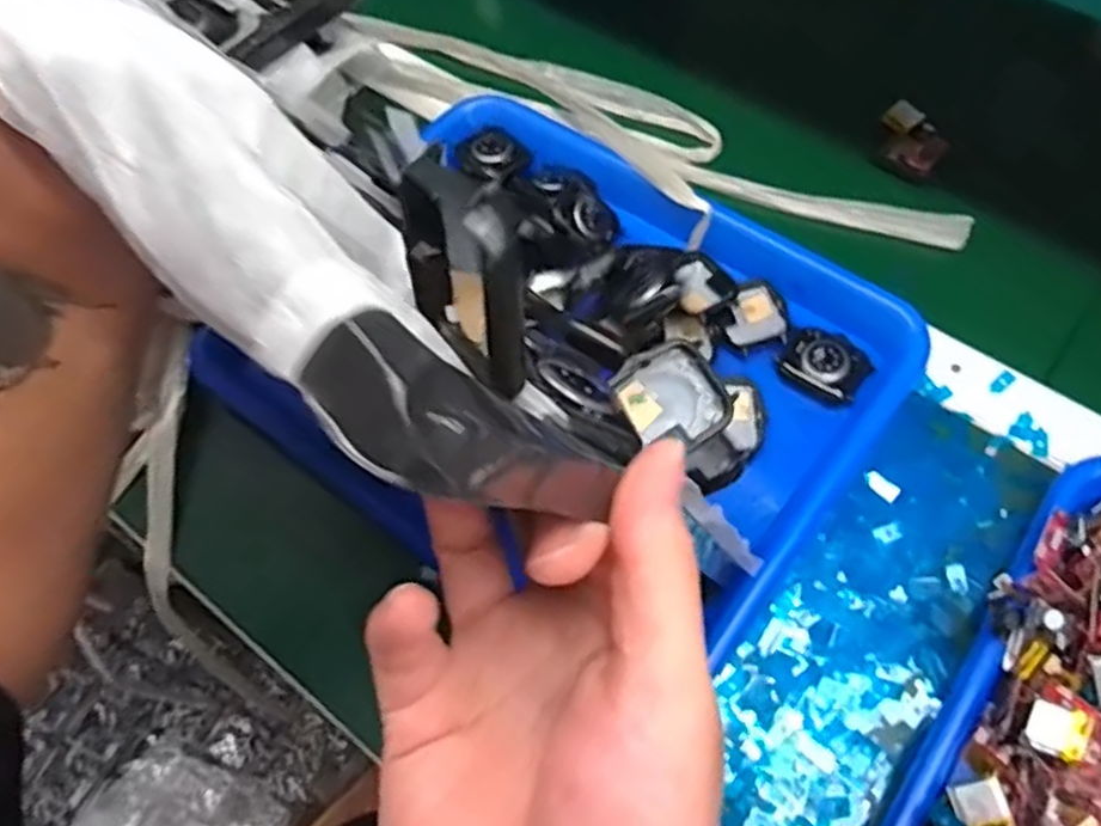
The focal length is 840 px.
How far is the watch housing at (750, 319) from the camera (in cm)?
46.6
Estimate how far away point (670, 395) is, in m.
0.296
